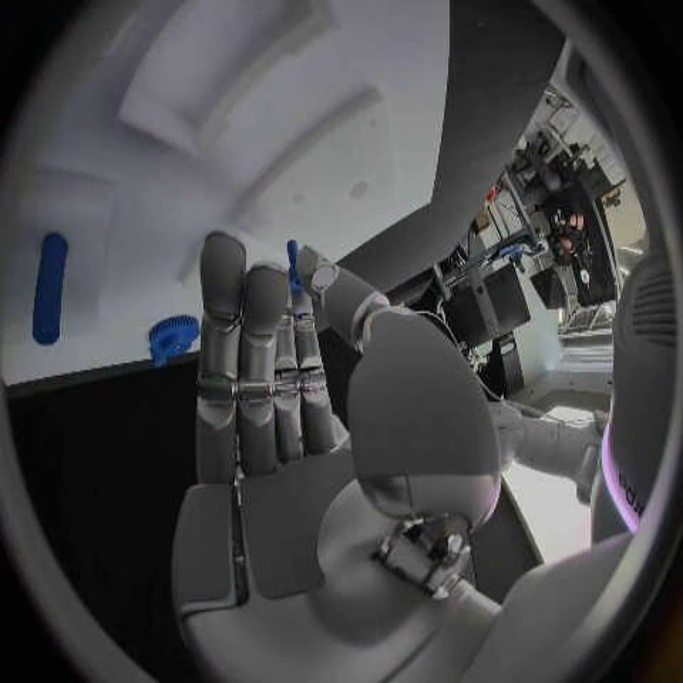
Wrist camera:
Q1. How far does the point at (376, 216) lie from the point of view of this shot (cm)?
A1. Approx. 18.8cm.

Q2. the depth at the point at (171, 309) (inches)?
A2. Approx. 5.8in.

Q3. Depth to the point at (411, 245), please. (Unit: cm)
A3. Approx. 32.5cm.

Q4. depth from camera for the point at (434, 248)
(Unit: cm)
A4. Approx. 40.1cm.

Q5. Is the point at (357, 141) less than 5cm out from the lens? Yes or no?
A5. No.

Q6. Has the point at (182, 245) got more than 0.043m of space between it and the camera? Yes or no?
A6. Yes.

